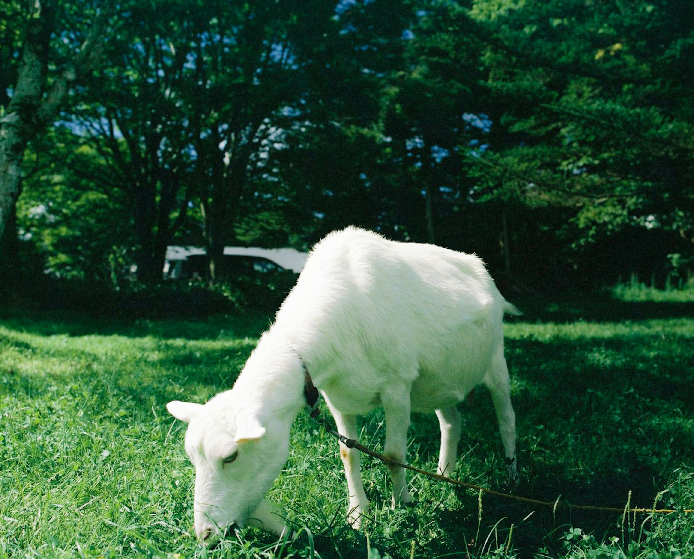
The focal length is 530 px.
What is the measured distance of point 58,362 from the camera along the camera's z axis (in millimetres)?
6869

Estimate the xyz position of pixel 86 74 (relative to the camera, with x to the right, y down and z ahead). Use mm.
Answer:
(-5977, -4717, 11963)

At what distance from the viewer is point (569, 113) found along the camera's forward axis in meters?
8.32

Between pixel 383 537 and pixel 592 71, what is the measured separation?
931 centimetres

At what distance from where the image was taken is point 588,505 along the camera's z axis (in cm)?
314

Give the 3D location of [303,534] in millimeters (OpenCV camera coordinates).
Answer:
(-232, 1338, 2792)

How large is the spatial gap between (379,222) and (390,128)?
3.72 m

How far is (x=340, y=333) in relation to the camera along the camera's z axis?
2.97m

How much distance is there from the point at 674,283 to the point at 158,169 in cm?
1950

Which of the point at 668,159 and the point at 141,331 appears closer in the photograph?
the point at 668,159

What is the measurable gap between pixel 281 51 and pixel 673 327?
40.9 feet

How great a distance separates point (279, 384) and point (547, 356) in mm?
5747

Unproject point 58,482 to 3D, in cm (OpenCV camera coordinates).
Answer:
(-177, 125, 321)

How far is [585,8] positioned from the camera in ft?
32.4

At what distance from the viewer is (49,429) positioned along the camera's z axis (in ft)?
12.8

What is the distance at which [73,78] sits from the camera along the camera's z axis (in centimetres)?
938

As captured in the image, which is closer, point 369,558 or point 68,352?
point 369,558

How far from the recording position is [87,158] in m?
19.5

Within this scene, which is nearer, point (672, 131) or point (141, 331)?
point (672, 131)

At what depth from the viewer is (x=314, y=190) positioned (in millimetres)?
17809

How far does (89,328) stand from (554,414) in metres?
11.0

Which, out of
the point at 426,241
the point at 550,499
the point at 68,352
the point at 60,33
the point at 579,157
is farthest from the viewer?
the point at 426,241

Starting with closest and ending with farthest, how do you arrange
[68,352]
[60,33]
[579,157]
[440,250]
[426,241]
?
[440,250]
[68,352]
[579,157]
[60,33]
[426,241]
